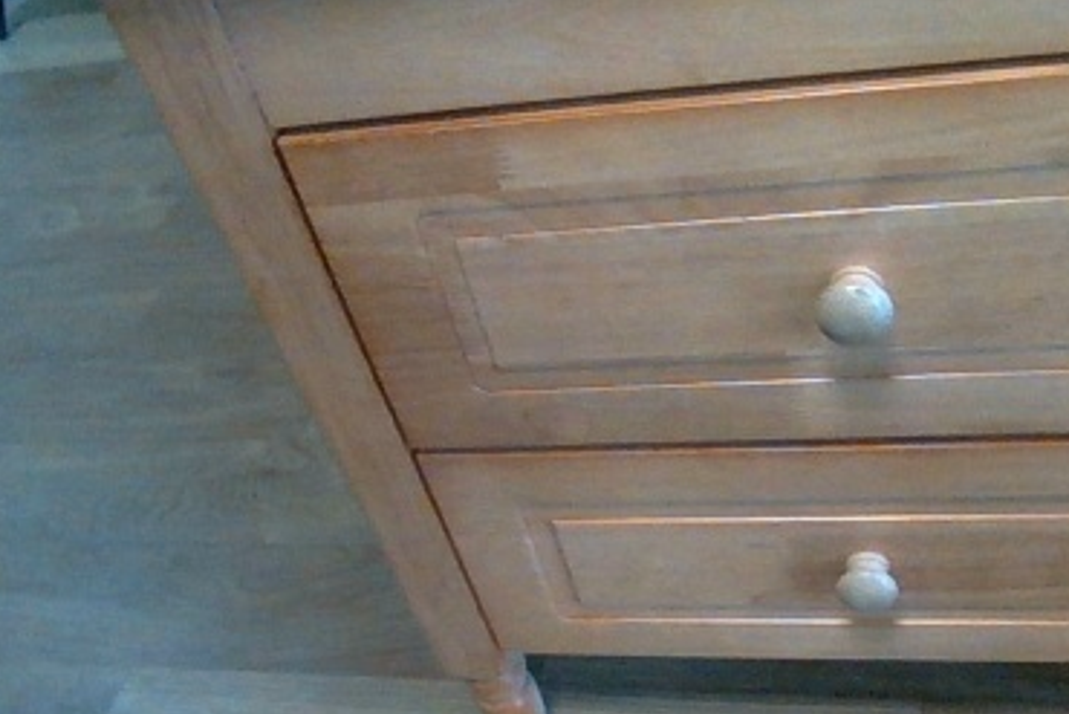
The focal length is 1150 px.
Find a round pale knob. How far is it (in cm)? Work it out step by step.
Location: (853, 307)
Edge pixels: (855, 267), (855, 342)
Size in pixels = 342 - 267 = 75 px
Physical size ≈ 2.4 cm
Distance = focal length × physical size / size in pixels = 1150 × 2.4 / 75 = 36.8 cm
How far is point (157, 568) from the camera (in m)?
0.852
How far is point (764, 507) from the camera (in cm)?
47.9
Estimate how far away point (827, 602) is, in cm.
52.5
